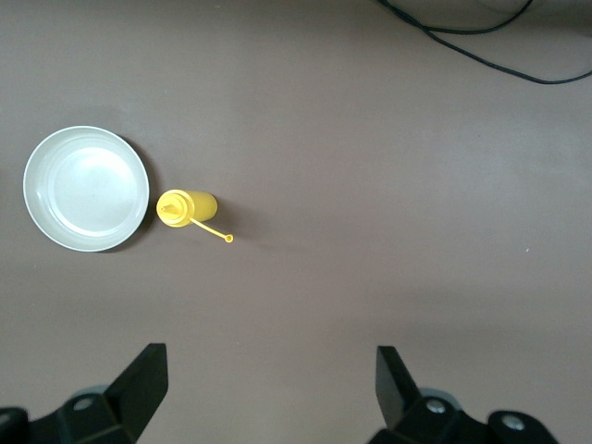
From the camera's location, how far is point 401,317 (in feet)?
1.99

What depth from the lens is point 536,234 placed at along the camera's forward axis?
0.60 metres

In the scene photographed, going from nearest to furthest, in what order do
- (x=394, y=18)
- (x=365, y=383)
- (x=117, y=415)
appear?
(x=117, y=415) < (x=394, y=18) < (x=365, y=383)

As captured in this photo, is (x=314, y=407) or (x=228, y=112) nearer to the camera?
(x=228, y=112)

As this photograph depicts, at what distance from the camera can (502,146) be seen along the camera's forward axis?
585 millimetres

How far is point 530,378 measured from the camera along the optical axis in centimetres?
61.5

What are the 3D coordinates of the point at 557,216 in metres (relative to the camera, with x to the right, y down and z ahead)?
(0.434, -0.011, 0.594)

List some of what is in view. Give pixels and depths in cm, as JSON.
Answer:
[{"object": "white plate", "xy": [86, 188], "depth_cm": 58.1}]

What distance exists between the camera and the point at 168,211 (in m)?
0.43

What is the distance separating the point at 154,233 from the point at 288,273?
9.09 inches

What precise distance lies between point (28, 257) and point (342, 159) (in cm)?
55.1

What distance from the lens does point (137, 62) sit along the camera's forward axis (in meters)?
0.57

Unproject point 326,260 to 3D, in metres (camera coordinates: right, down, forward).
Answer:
(0.046, 0.061, 0.597)

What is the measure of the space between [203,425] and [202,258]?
295 mm

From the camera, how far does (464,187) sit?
0.59 meters

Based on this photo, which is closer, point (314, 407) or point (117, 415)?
point (117, 415)

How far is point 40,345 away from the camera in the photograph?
60.8cm

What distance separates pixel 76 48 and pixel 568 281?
901mm
